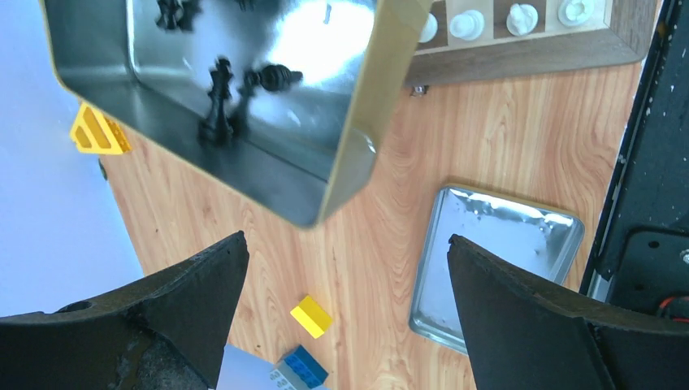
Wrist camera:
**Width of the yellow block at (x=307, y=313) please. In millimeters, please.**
34 mm

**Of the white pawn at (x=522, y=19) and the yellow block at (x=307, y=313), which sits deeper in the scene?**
the yellow block

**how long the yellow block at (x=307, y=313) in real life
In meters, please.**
0.050 m

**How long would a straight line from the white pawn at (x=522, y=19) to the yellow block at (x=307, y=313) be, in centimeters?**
39.7 cm

